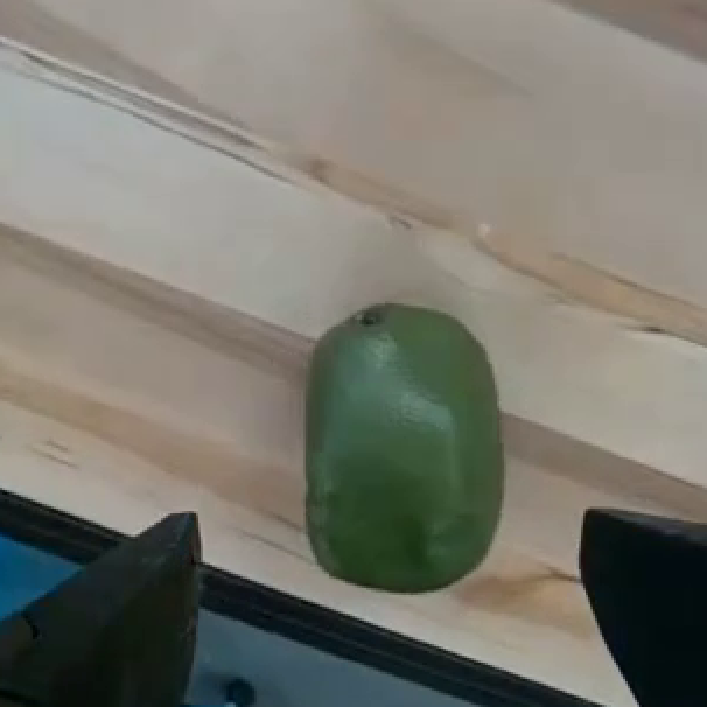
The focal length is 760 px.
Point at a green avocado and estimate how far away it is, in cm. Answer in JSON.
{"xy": [404, 446], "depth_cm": 15.3}
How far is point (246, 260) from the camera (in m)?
0.182
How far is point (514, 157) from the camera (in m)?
0.158
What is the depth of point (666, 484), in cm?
19.9
